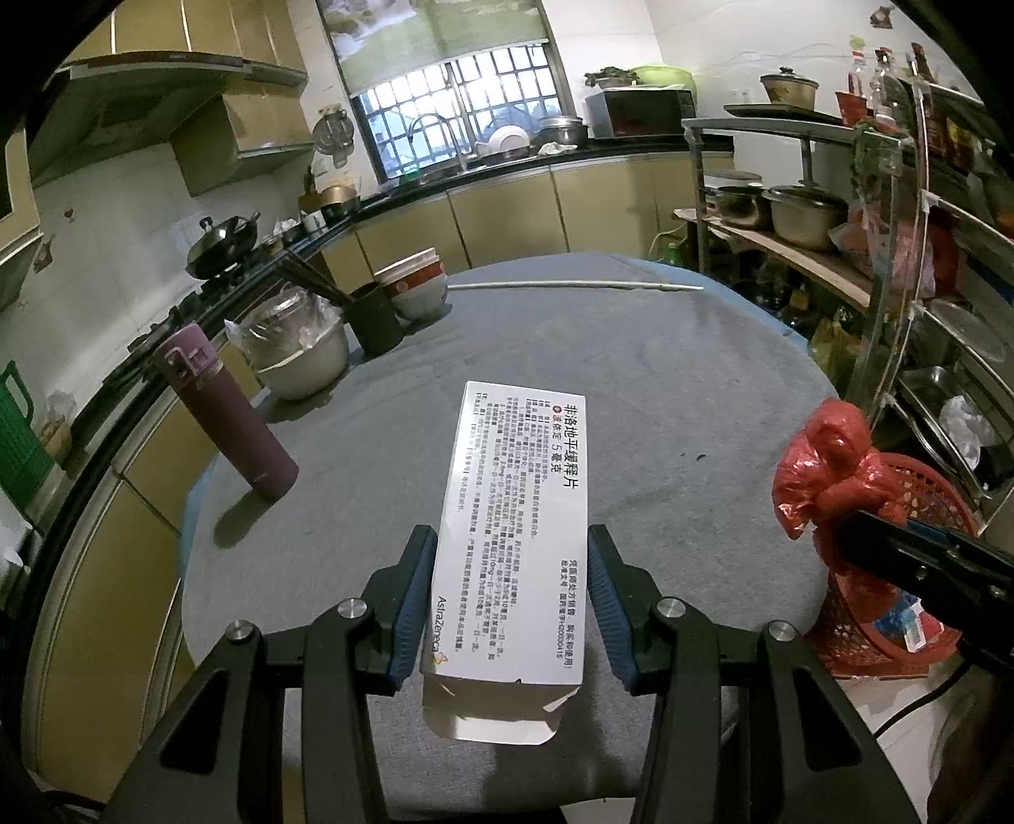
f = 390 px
Q1. What would you say the width of the white medicine box is?
A1. 4.4 cm

Q2. Compute the depth of the grey-covered table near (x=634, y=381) in camera coordinates.
A2. 38.9 cm

Q3. Which object has the greater depth, the purple flask or the dark chopstick holder?
A3. the dark chopstick holder

Q4. Is it the white medicine box or the covered metal bowl that's closer to the camera?
A4. the white medicine box

